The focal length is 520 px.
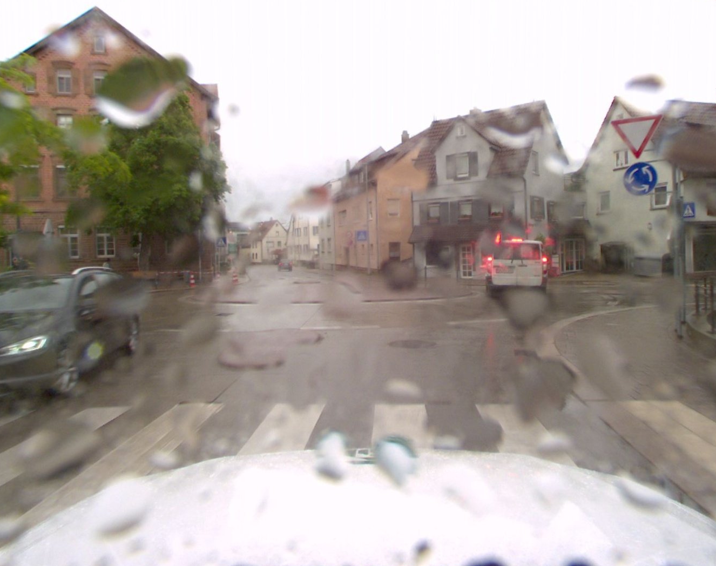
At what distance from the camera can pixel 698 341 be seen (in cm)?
821

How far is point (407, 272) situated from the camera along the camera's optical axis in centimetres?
3740

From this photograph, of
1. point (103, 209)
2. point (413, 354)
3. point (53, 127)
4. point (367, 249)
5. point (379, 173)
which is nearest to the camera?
point (413, 354)

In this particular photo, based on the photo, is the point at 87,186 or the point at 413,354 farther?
the point at 87,186

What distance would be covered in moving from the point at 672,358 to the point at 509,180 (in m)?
21.8

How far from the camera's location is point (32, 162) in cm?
1056

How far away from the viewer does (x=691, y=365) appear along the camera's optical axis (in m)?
6.60

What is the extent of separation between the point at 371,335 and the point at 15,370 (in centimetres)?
559

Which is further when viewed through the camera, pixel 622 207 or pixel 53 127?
pixel 622 207

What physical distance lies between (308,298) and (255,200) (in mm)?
25735

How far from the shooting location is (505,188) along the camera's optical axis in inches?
1092

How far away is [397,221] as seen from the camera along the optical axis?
38.5 meters

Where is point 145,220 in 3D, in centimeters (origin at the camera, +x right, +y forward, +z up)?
(-1089, 2682, 320)

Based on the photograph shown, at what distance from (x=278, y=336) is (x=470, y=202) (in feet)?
72.7

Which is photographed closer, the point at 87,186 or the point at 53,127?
the point at 53,127

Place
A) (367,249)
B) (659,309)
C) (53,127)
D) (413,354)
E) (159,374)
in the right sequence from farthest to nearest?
(367,249)
(659,309)
(53,127)
(413,354)
(159,374)

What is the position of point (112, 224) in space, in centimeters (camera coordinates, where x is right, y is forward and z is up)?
(-1276, 2725, 306)

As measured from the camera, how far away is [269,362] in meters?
7.16

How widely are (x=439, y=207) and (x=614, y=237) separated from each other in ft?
35.2

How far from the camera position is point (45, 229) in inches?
1167

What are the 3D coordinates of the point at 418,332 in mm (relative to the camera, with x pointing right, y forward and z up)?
(1125, 9800, -889)

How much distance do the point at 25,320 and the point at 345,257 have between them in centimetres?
4418

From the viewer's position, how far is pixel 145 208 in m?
26.9
